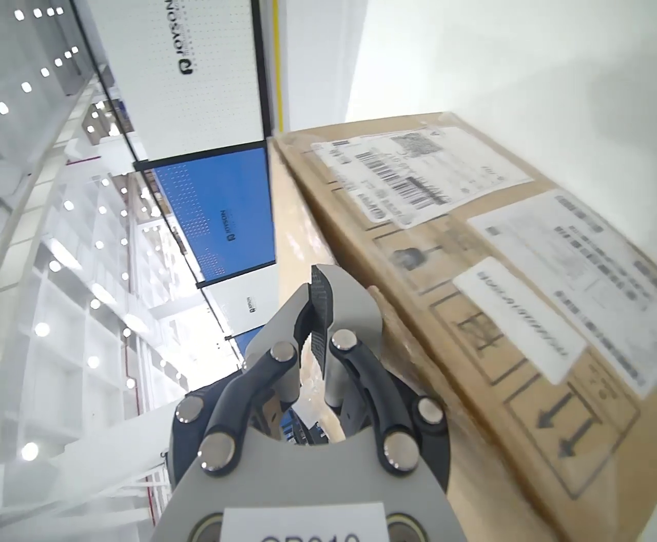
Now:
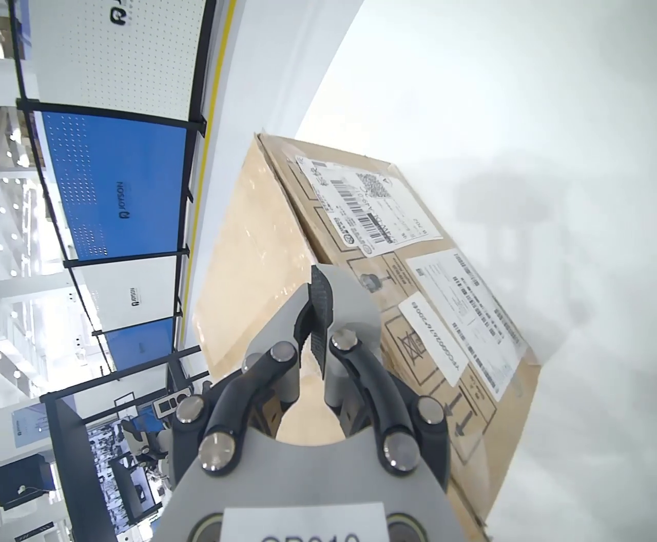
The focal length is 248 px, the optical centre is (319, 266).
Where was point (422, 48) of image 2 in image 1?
out of view
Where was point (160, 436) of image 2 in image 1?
hidden
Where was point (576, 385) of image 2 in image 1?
out of view
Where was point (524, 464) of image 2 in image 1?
out of view
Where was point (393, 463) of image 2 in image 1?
on the gripper
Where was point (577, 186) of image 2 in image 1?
out of view
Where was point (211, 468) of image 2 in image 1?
on the gripper
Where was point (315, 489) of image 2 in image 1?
on the gripper
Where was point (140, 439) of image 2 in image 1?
hidden
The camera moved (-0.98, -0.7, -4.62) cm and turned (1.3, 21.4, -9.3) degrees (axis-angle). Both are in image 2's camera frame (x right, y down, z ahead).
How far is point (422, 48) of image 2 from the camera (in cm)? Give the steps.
In image 1: out of view, so can't triangulate
Estimated depth ≈ 21.8 cm
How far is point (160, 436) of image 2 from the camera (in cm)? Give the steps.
In image 1: hidden, so can't triangulate
Estimated depth ≈ 33.9 cm
